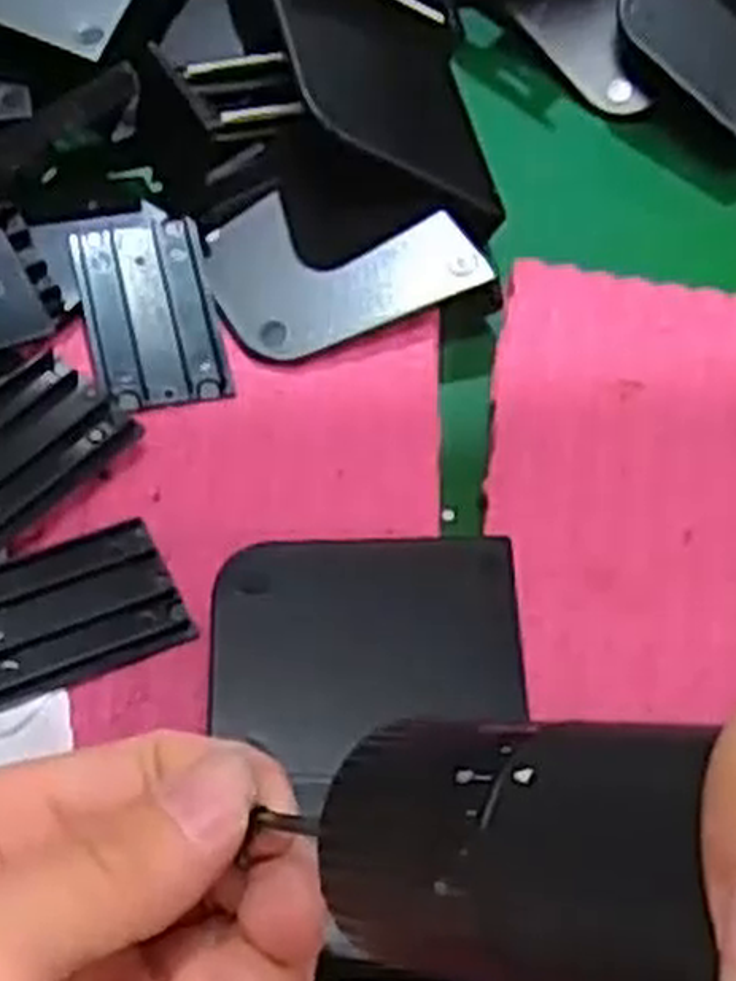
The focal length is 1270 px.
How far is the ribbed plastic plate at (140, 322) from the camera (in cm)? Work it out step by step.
Opposite edges: (126, 215), (169, 406)
True size ~ 5.3 cm
Apparent size = sqrt((169 - 126)**2 + (406 - 215)**2) = 196 px
Depth = focal length * true size / apparent size = 1270 * 5.3 / 196 = 34.3 cm
